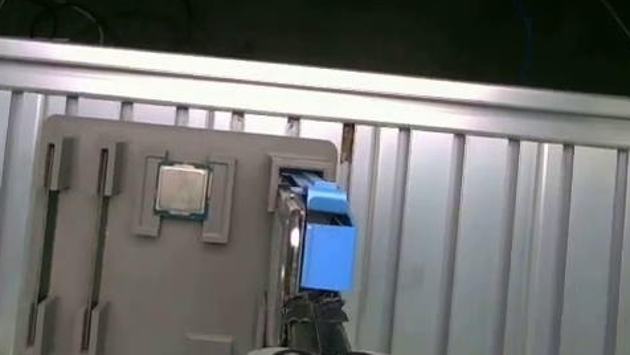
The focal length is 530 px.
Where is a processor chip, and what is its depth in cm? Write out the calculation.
Location: (181, 182)
Opposite edges: (179, 217), (185, 164)
Span in pixels = √((185 - 179)² + (217 - 164)²) = 53 px
Physical span ≈ 3.6 cm
Depth = focal length × physical span / span in pixels = 530 × 3.6 / 53 = 36.0 cm
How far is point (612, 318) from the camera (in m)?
0.371
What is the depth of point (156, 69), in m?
0.376
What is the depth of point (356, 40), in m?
1.216
